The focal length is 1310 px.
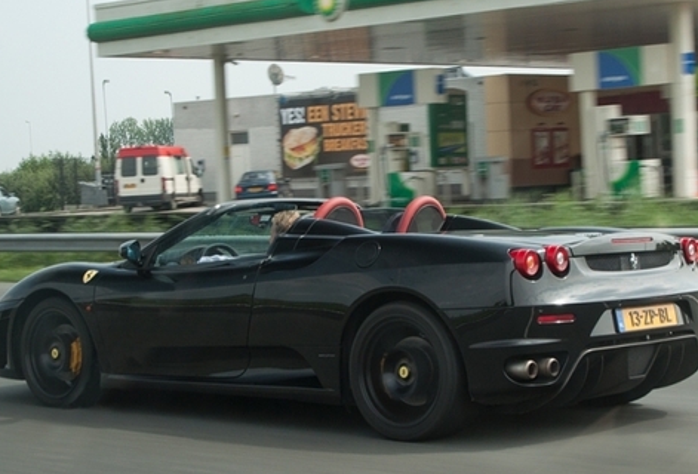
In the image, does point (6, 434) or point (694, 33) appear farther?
point (694, 33)

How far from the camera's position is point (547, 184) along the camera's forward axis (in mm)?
36487

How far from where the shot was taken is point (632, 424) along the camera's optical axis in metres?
6.92

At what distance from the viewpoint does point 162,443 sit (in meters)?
6.93

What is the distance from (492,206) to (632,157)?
46.1 ft

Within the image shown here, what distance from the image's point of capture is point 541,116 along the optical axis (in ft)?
120

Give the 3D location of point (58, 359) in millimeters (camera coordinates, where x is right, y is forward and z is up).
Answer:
(-1786, 8080, -752)

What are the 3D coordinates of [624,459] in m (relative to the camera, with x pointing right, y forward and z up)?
(1.28, 6.09, -1.03)

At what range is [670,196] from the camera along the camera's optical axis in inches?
1157

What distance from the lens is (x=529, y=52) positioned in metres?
37.8

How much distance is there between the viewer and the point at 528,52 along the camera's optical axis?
124 feet

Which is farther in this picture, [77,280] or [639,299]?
[77,280]

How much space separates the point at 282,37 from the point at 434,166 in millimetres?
5429

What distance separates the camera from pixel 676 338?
21.8 ft

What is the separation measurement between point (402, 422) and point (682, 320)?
1533 millimetres

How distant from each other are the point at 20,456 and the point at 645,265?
11.0 ft

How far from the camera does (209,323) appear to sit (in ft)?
23.9

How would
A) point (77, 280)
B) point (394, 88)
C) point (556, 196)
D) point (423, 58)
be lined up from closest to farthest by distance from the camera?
point (77, 280)
point (556, 196)
point (394, 88)
point (423, 58)

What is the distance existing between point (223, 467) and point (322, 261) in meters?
1.23

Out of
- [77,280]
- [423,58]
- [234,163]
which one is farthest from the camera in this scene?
[234,163]

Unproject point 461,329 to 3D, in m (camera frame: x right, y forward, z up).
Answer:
(0.54, 6.25, -0.44)

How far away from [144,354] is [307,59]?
30450mm

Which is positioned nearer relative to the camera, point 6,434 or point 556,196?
point 6,434
